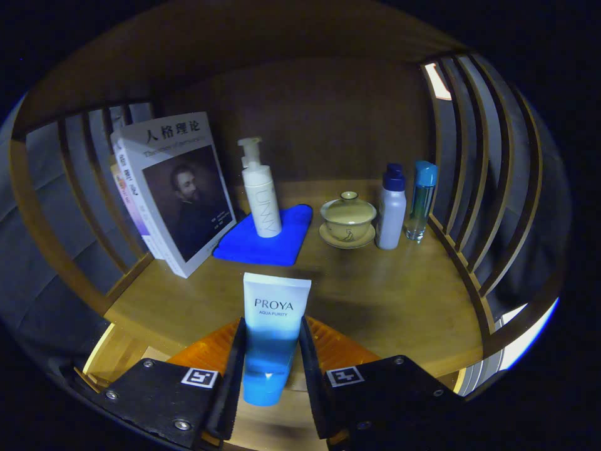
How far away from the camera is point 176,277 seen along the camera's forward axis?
0.29 metres

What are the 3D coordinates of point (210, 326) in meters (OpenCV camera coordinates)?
(-0.107, 0.142, 0.206)

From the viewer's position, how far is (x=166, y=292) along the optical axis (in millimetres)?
256

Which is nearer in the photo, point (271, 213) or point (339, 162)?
point (271, 213)

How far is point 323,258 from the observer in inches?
12.17

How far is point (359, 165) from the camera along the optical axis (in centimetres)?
36.1

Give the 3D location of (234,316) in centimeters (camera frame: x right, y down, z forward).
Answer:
(-7.8, 12.8, 22.1)

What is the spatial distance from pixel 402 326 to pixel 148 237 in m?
0.42

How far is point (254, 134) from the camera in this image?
34.9 cm

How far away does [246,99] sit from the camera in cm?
30.3

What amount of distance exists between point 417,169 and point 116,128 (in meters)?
0.51

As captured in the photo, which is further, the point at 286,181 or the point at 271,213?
the point at 286,181

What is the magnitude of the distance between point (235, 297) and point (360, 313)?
0.532ft

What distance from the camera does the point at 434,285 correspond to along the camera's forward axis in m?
0.23

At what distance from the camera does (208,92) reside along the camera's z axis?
29.2 centimetres

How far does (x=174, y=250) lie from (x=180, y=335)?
0.14 metres

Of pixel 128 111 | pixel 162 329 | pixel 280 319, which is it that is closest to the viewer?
pixel 280 319
